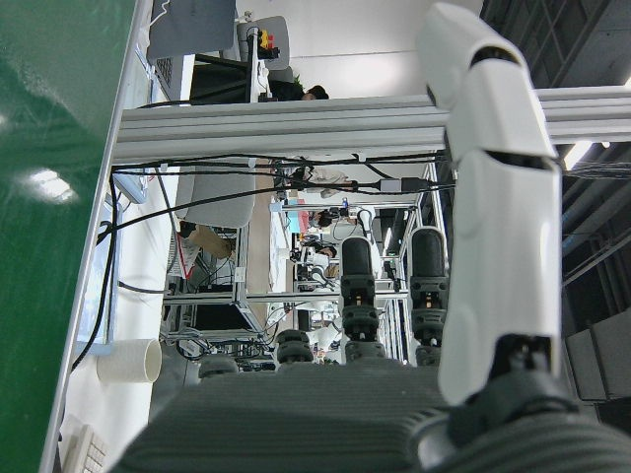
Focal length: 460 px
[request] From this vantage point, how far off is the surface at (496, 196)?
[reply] 3.1 inches
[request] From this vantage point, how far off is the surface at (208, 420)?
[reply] 3.3 inches
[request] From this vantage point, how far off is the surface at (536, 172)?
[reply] 3.1 inches
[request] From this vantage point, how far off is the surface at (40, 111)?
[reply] 10.7 inches
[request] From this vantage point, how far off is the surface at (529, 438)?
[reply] 2.7 inches
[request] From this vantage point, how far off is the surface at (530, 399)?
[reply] 2.8 inches
